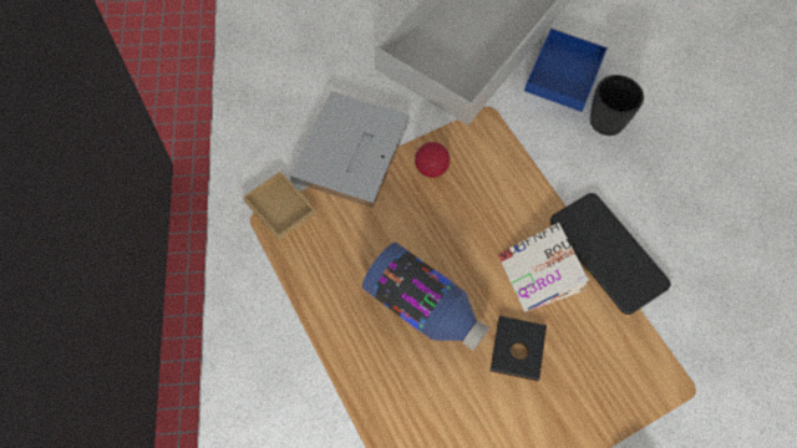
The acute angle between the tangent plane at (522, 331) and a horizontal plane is 0°.
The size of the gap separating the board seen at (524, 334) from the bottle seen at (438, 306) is 1.7 cm.
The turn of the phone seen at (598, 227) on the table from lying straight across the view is 57°.
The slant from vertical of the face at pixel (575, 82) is 90°.
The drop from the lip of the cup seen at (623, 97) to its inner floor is 5.1 cm.
